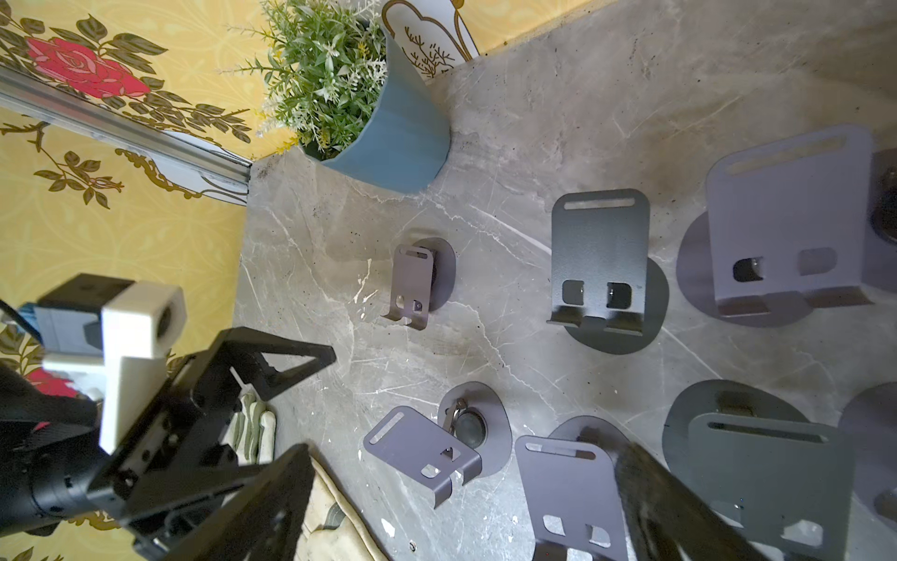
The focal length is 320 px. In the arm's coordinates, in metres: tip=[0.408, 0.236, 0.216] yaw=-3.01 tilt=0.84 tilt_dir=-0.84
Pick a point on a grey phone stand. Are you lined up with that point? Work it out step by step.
Grey phone stand: pixel (440, 445)
Where the gripper would land if it went straight down: (590, 392)
Offset right in the picture ≈ -0.100 m
Offset up in the picture ≈ -0.037 m
Picture right, in the arm's axes = (cos(yaw), sin(yaw)) = (cos(-3.01), sin(-3.01)) = (-0.991, -0.131)
Picture up, in the arm's axes = (-sin(yaw), cos(yaw)) = (0.131, -0.991)
Move = offset right · picture right + offset up · picture up = -0.100 · (-0.991, -0.131) + (-0.037) · (0.131, -0.991) = (0.094, 0.050) m
Goal = tip + move = (0.408, 0.236) + (0.094, 0.050) = (0.502, 0.286) m
Distance to move = √(0.094² + 0.050²) = 0.106 m
Lined up (within 0.02 m)? 0.106 ≥ 0.02, so no
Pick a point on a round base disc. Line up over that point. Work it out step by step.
Round base disc: pixel (615, 343)
Where the gripper would land if it went straight down: (590, 392)
Offset right in the picture ≈ 0.021 m
Offset up in the picture ≈ 0.039 m
Picture right, in the arm's axes = (cos(yaw), sin(yaw)) = (cos(-3.01), sin(-3.01)) = (-0.991, -0.131)
Picture up, in the arm's axes = (-sin(yaw), cos(yaw)) = (0.131, -0.991)
Move = offset right · picture right + offset up · picture up = 0.021 · (-0.991, -0.131) + 0.039 · (0.131, -0.991) = (-0.016, -0.041) m
Goal = tip + move = (0.408, 0.236) + (-0.016, -0.041) = (0.392, 0.195) m
Distance to move = √((-0.016)² + (-0.041)²) = 0.044 m
Already lined up (within 0.02 m)? 0.044 ≥ 0.02, so no
